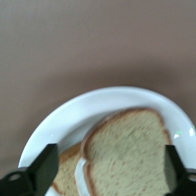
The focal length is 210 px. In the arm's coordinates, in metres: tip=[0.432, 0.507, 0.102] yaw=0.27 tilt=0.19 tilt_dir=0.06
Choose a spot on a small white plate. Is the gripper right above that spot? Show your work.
Small white plate: at (71, 116)
Spot straight below the gripper: (104, 121)
Gap right in the picture ≈ -0.035 m
Gap up in the picture ≈ 0.004 m
Picture right, in the arm's axes = (cos(yaw), sin(yaw)) = (cos(0.27), sin(0.27)) = (0.964, 0.267)
Picture up, in the arm's axes = (-sin(yaw), cos(yaw)) = (-0.267, 0.964)
Move = gap right × picture right + gap up × picture up = -0.035 × (0.964, 0.267) + 0.004 × (-0.267, 0.964) = (-0.035, -0.005) m
New position = tip + move = (0.432, 0.507) + (-0.035, -0.005) = (0.397, 0.502) m
Distance to move = √((-0.035)² + (-0.005)²) = 0.035 m
Lined up (within 0.02 m)? 0.035 ≥ 0.02, so no
